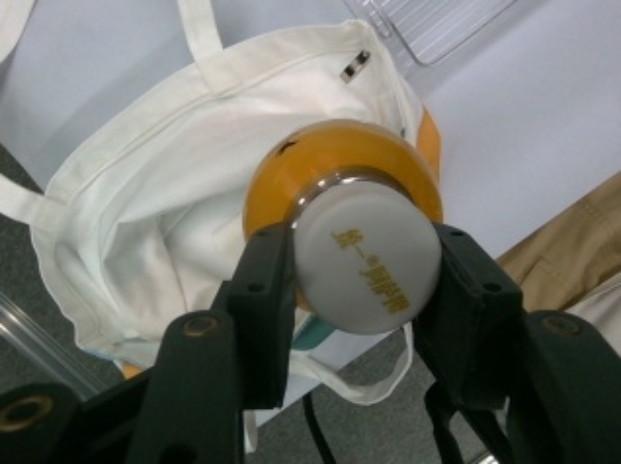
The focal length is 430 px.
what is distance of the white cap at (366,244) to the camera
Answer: 8.9 cm.
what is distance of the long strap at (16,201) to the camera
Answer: 30.5 cm.
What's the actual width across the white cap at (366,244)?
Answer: 3.1 cm.
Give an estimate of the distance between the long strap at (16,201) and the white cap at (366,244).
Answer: 31.5 cm.
